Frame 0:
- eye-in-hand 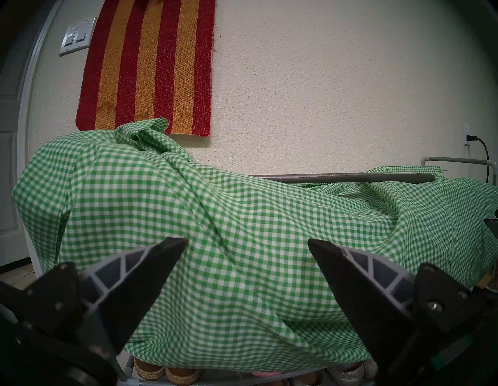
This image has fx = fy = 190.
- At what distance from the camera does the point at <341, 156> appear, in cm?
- 55 cm
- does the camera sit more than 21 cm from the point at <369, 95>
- yes
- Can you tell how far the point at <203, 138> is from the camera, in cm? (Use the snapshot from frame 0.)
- 48 cm
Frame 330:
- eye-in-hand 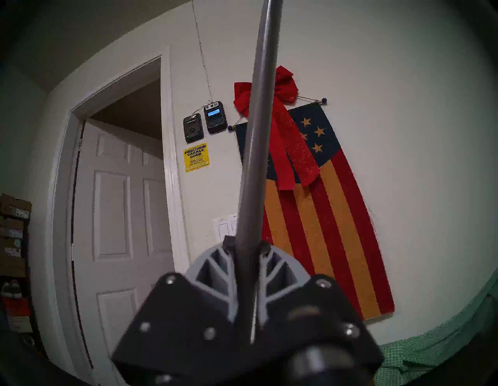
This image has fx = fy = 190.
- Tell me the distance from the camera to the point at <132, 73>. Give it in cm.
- 26 cm
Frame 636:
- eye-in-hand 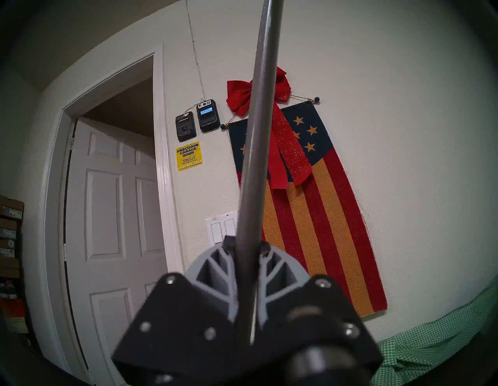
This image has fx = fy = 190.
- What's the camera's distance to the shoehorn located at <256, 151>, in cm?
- 11 cm
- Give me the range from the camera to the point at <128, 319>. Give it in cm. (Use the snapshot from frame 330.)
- 19 cm
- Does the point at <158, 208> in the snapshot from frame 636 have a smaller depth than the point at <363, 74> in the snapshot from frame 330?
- no
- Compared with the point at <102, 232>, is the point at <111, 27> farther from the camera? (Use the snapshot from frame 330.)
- yes
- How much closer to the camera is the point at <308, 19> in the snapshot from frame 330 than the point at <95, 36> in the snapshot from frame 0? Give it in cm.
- 14 cm
